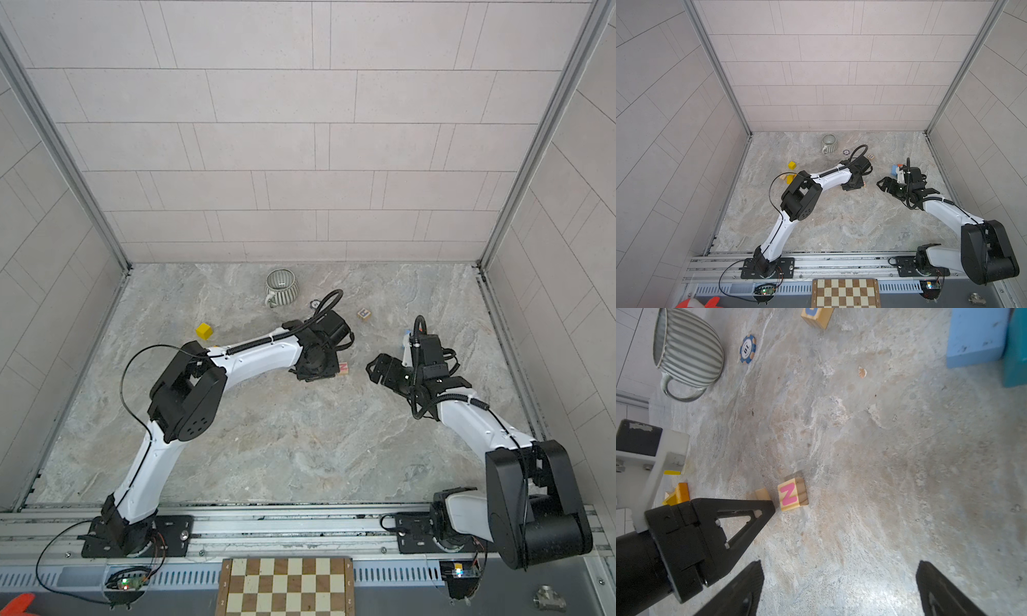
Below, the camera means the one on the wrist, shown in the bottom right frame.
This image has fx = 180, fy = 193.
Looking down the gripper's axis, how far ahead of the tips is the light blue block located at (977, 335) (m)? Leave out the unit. 0.070
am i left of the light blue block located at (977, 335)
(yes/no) yes
